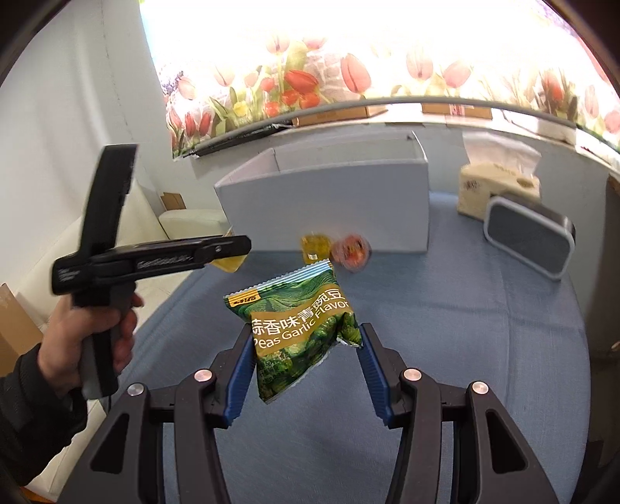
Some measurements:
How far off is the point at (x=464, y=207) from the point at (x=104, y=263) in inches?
It's about 17.4 in.

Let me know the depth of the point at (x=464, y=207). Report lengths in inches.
Its depth is about 12.3 in.

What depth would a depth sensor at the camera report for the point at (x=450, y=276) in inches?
Estimated at 9.4 in.

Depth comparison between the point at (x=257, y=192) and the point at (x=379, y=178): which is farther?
The point at (x=257, y=192) is further away.

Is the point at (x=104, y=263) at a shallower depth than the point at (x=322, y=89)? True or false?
True

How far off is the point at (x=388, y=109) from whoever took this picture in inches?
Close to 23.7 in.

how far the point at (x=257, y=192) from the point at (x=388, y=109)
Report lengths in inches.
About 23.6 in apart.

